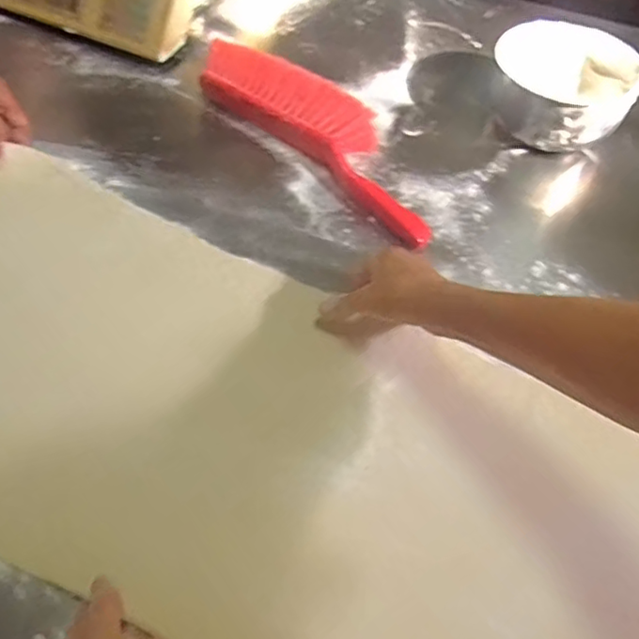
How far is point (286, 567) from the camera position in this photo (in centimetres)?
45.4

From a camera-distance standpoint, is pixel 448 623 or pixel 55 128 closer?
pixel 448 623

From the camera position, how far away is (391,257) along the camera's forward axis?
1.684ft

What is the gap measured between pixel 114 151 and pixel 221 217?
0.18 m

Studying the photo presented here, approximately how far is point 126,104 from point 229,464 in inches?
20.57

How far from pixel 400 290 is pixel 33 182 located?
1.491ft

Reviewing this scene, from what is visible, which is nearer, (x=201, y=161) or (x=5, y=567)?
(x=5, y=567)

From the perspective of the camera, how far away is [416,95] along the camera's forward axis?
2.686ft

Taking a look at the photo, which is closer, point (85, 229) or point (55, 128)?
point (85, 229)

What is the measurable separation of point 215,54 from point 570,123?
441mm

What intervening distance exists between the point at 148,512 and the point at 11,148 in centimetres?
46.3

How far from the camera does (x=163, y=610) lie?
0.43 metres

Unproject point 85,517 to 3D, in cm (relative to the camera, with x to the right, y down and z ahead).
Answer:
(-18.1, 15.4, 46.6)

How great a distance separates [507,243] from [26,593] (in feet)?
1.77

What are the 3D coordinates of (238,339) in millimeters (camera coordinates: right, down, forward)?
(-75, 19, 552)

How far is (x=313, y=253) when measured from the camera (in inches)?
24.72

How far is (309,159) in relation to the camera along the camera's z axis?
71.3cm

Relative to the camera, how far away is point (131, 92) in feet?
2.61

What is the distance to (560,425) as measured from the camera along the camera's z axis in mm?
508

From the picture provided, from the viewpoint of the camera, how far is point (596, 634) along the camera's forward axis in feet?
1.40

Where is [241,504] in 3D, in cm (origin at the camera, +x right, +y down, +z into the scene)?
(-6.4, 15.0, 48.6)

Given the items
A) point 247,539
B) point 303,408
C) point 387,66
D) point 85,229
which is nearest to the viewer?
point 247,539

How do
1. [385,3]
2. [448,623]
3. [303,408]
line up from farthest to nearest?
[385,3]
[303,408]
[448,623]
